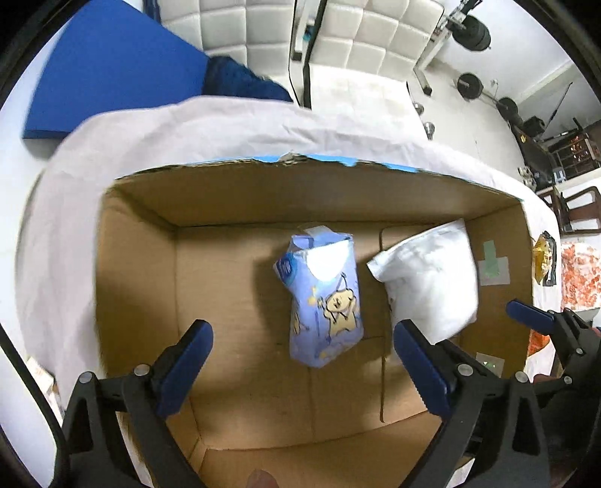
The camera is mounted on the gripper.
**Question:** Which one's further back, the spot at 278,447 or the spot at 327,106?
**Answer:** spot at 327,106

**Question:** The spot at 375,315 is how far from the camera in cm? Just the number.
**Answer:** 21.1

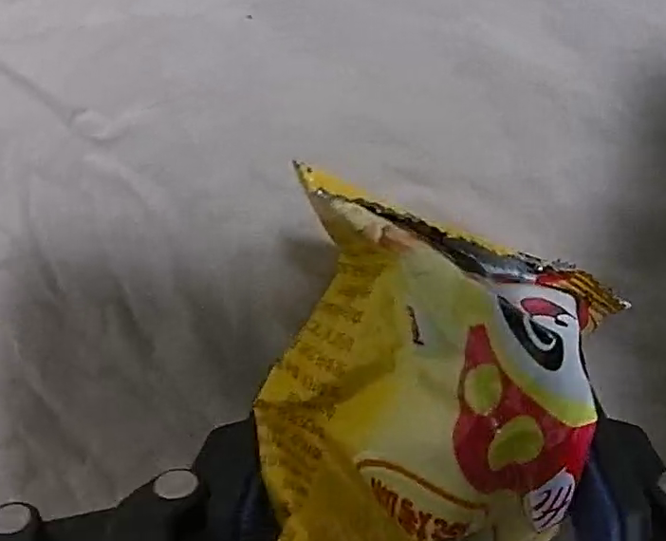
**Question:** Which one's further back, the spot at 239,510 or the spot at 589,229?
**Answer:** spot at 589,229

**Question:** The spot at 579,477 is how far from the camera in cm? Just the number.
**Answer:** 8.4

